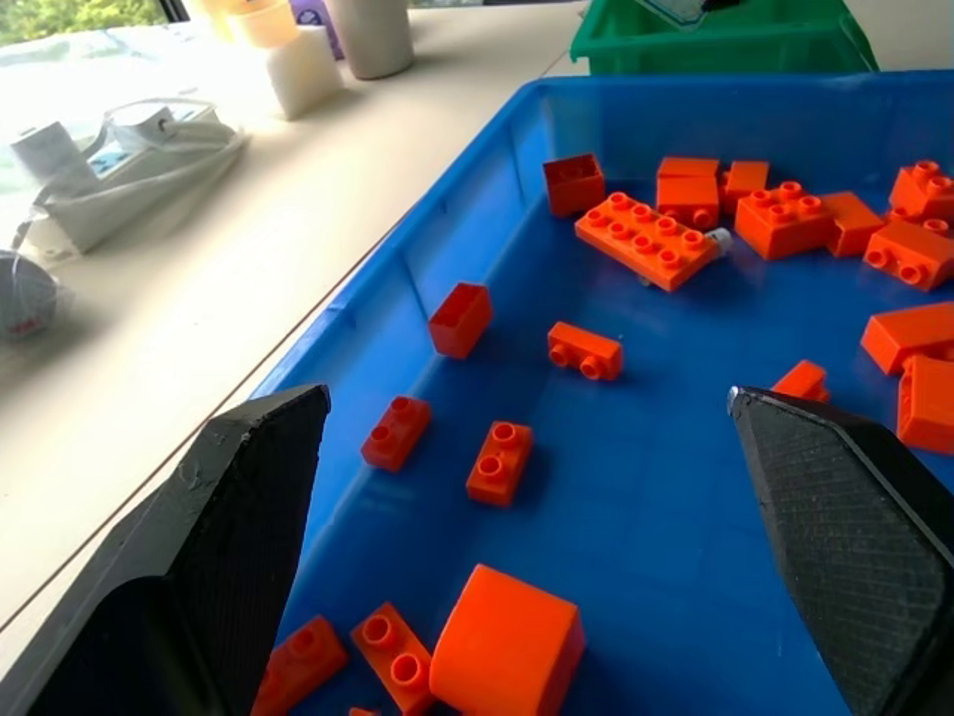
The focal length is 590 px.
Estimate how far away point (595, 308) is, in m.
0.272
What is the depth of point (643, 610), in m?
0.175
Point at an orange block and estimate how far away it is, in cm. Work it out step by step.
Location: (667, 252)
Edge pixels: (630, 267), (661, 216)
Size in the image = sqrt((661 - 630)^2 + (267 - 216)^2) = 60 px
Real size ≈ 2.7 cm
Depth = focal length * real size / size in the image = 590 * 2.7 / 60 = 26.6 cm
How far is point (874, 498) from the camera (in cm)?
6.6
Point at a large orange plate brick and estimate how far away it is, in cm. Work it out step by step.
Location: (382, 637)
Edge pixels: (379, 676), (421, 644)
Size in the image = sqrt((421 - 379)^2 + (676 - 644)^2) = 53 px
Real size ≈ 1.5 cm
Depth = focal length * real size / size in the image = 590 * 1.5 / 53 = 16.7 cm
